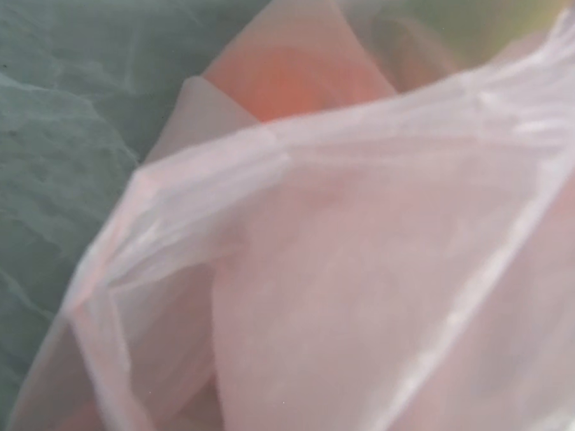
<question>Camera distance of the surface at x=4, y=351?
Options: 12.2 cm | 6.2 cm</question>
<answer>12.2 cm</answer>
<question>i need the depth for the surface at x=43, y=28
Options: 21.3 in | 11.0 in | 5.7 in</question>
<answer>5.7 in</answer>
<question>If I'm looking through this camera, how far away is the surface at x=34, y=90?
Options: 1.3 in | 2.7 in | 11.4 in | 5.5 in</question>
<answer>5.5 in</answer>
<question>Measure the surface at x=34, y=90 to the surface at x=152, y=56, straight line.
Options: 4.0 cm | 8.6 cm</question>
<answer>4.0 cm</answer>
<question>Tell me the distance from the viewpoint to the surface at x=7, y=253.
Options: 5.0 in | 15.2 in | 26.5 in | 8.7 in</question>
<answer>5.0 in</answer>
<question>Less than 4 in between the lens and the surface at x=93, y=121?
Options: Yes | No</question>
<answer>No</answer>
